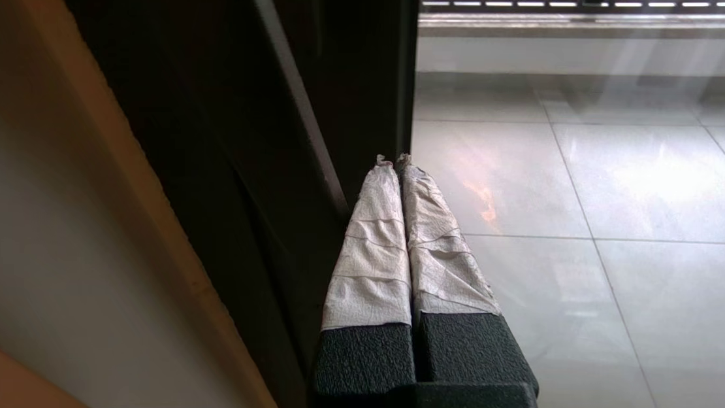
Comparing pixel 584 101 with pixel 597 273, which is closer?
pixel 597 273

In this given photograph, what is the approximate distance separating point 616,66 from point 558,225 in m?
0.917

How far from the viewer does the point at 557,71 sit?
180.3 centimetres

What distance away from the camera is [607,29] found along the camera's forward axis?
167.4 cm

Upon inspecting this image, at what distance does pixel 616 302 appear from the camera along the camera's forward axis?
3.880 ft

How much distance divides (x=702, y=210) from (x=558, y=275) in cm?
60.6

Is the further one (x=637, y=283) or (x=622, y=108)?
(x=622, y=108)

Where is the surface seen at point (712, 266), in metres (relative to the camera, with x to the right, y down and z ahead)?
(1.056, 0.188, 1.253)

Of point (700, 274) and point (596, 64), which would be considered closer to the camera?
point (700, 274)

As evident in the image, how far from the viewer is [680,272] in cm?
124.4

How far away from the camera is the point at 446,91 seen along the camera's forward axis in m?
1.828

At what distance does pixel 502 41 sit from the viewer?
175.8cm

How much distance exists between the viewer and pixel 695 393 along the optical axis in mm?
1037

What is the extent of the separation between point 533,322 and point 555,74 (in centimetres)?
116.9

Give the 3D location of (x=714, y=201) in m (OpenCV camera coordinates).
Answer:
(1.190, -0.010, 1.403)

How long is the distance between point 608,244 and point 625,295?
0.171m

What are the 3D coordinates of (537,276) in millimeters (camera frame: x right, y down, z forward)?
(514, 212, 1232)

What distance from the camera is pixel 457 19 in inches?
69.83

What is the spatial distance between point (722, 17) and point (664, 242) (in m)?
1.169

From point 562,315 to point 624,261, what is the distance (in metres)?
0.302

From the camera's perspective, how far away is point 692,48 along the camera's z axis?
1.710 metres
